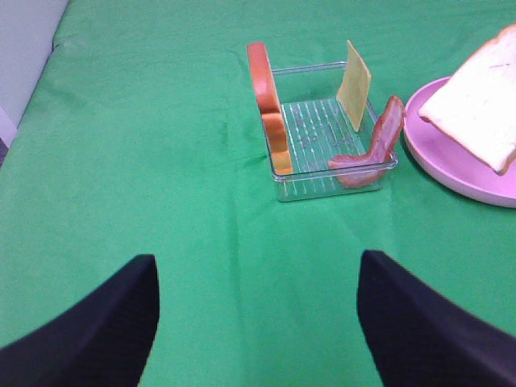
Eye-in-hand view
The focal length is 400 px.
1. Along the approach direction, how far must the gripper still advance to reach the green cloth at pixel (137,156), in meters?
That'd be 0.379 meters.
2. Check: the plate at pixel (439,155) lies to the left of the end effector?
no
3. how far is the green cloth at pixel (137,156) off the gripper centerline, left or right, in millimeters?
Maybe 145 millimeters to the left.
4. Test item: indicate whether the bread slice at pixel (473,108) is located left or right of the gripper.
Right, that's it.
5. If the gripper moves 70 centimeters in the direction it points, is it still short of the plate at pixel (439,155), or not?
no
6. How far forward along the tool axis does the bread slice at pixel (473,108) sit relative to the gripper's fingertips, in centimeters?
Roughly 30.6 centimeters ahead of the tips.
